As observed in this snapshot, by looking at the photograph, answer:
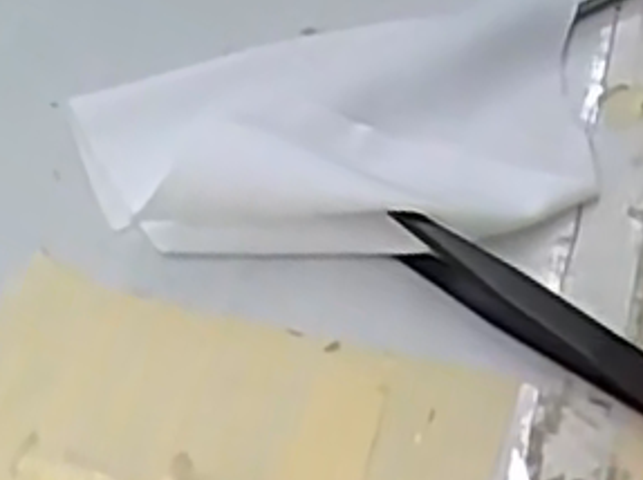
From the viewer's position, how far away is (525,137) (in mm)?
325

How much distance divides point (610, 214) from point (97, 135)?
11.8cm

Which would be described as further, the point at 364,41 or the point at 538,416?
the point at 364,41

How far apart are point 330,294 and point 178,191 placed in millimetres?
41

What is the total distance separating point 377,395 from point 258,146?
0.06m

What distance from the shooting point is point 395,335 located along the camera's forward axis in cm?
28.8

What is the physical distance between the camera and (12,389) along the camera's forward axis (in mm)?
278

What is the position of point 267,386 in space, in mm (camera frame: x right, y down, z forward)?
(-11, 30, 280)

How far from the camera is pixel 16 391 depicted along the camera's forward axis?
27.8 centimetres

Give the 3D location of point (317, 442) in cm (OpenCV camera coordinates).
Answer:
(-0.1, 3.9, 27.1)

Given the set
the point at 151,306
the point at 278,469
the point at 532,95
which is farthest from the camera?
the point at 532,95

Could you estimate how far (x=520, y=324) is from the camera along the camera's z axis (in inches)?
11.18

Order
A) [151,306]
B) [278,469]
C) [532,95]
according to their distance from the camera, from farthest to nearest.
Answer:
[532,95] > [151,306] > [278,469]

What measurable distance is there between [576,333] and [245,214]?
74mm

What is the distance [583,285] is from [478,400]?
3.7 cm

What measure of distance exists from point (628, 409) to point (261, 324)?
0.08 m

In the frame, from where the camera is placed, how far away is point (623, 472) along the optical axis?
266 mm

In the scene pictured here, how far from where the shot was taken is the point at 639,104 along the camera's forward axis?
0.33 meters

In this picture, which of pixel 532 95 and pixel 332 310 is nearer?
pixel 332 310

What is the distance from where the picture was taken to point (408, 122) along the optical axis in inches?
12.75

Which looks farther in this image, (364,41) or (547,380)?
(364,41)

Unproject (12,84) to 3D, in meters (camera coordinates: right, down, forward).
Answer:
(-0.078, -0.039, 0.344)

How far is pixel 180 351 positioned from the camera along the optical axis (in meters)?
0.29
